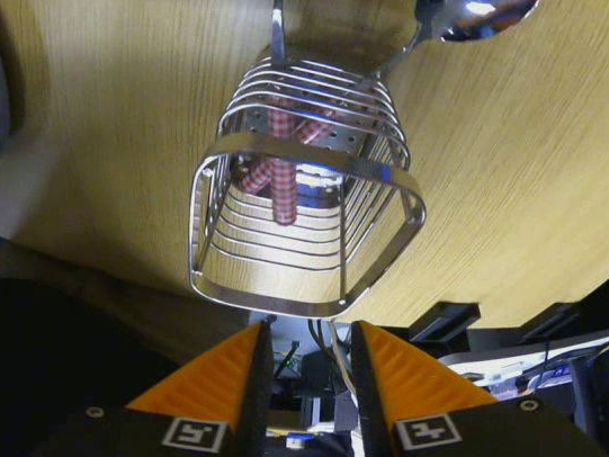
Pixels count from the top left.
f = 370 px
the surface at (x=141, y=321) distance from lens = 375 millimetres
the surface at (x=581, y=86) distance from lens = 158 millimetres
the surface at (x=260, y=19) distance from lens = 151 millimetres
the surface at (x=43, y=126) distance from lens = 216 millimetres
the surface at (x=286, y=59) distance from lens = 167 millimetres
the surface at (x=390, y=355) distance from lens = 121 millimetres
